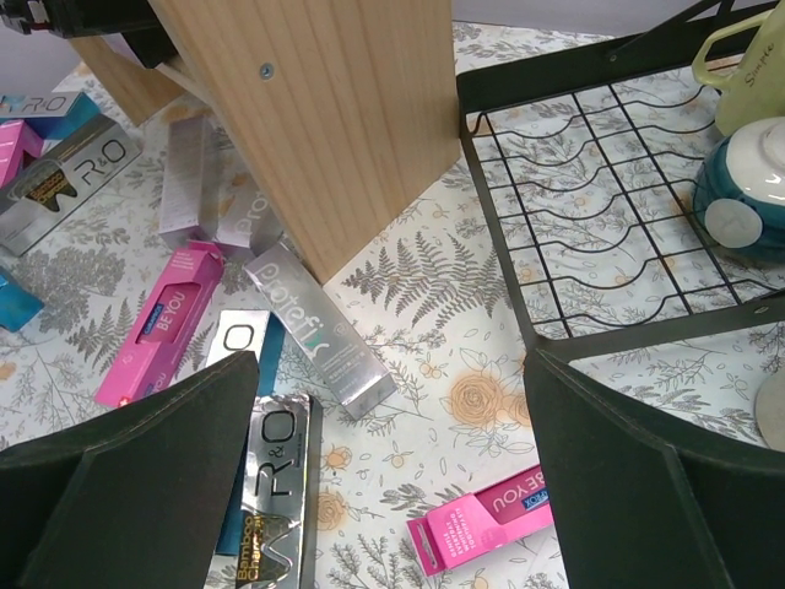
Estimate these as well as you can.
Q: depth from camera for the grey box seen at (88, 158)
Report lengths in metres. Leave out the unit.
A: 0.553
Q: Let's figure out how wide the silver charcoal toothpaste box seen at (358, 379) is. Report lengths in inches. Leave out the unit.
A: 1.6
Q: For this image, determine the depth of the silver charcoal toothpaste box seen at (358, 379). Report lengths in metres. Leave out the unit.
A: 0.363
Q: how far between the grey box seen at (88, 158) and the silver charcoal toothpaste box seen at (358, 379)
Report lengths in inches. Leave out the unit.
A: 17.3
